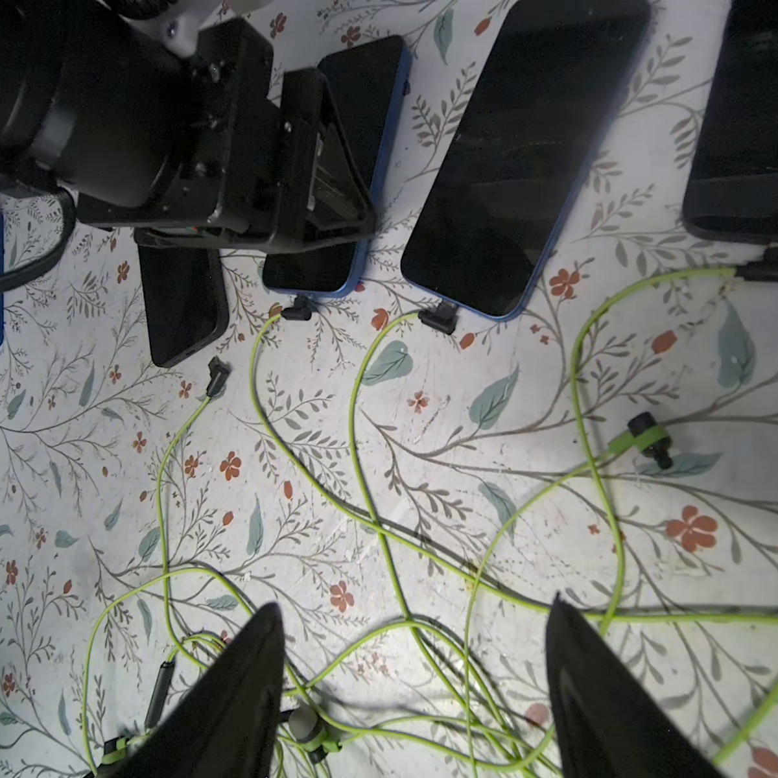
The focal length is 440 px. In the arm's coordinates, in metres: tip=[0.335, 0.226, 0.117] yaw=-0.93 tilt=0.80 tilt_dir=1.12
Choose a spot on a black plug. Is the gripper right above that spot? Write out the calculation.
Black plug: pixel (222, 371)
Going straight down, the gripper lands at: (526, 562)
Gap right in the picture ≈ -0.188 m
Gap up in the picture ≈ 0.096 m
Picture right, in the arm's axes = (cos(yaw), sin(yaw)) = (cos(-0.93), sin(-0.93)) = (0.598, -0.802)
Picture up, in the arm's axes = (-sin(yaw), cos(yaw)) = (0.802, 0.598)
Move = gap right × picture right + gap up × picture up = -0.188 × (0.598, -0.802) + 0.096 × (0.802, 0.598) = (-0.035, 0.208) m
New position = tip + move = (0.335, 0.226) + (-0.035, 0.208) = (0.300, 0.434) m
Length of the move = √((-0.035)² + 0.208²) = 0.211 m
Lined up (within 0.02 m)? 0.211 ≥ 0.02, so no
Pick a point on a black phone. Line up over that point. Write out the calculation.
Black phone: pixel (563, 58)
Going straight down, the gripper lands at: (526, 562)
Gap right in the picture ≈ 0.031 m
Gap up in the picture ≈ 0.215 m
Picture right, in the arm's axes = (cos(yaw), sin(yaw)) = (cos(-0.93), sin(-0.93)) = (0.598, -0.802)
Picture up, in the arm's axes = (-sin(yaw), cos(yaw)) = (0.802, 0.598)
Move = gap right × picture right + gap up × picture up = 0.031 × (0.598, -0.802) + 0.215 × (0.802, 0.598) = (0.191, 0.104) m
New position = tip + move = (0.335, 0.226) + (0.191, 0.104) = (0.526, 0.330) m
Length of the move = √(0.191² + 0.104²) = 0.217 m
Lined up before the move (within 0.02 m)? 0.217 ≥ 0.02, so no
